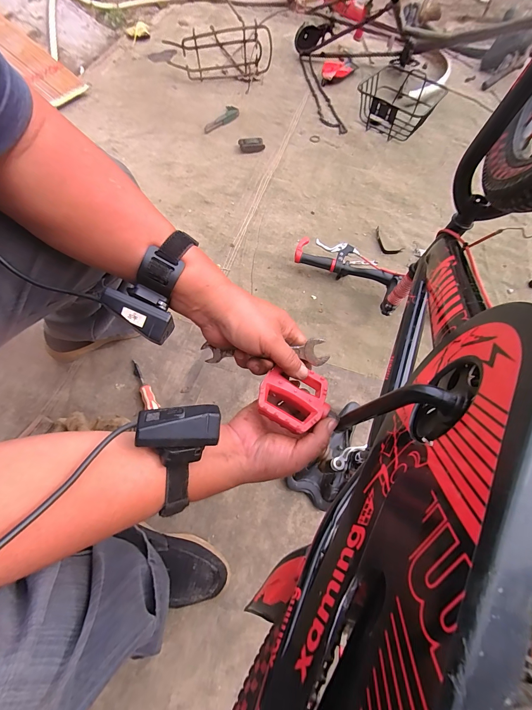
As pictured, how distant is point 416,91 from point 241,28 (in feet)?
2.264

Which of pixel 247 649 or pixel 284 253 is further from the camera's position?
pixel 284 253

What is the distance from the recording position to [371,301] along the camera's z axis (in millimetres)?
818

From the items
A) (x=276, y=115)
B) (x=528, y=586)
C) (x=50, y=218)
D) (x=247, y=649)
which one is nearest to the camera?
(x=528, y=586)

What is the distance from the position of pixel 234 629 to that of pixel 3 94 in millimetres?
757

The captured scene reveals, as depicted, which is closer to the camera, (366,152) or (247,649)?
(247,649)

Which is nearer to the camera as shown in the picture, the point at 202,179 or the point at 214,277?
the point at 214,277

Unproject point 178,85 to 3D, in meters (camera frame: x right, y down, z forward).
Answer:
(-0.346, -1.067, 1.177)

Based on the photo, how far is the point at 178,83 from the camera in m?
1.180

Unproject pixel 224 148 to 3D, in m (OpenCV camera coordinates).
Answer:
(-0.149, -0.733, 1.056)

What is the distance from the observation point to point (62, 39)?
3.756 feet

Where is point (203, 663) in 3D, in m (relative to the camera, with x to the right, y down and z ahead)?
(-0.107, 0.528, 0.509)

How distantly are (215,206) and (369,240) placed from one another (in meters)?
0.491

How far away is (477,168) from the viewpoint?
448 millimetres

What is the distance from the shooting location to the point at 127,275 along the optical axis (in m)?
0.296

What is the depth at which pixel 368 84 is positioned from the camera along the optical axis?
3.293 feet

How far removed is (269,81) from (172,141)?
543 millimetres

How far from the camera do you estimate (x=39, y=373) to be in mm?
682

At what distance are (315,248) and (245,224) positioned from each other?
0.754ft

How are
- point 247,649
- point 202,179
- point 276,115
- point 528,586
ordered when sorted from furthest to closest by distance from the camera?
point 276,115 → point 202,179 → point 247,649 → point 528,586

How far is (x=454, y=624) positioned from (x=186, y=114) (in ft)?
4.803

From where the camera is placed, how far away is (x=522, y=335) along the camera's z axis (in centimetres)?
17.4

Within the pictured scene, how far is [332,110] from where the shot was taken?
3.698 ft
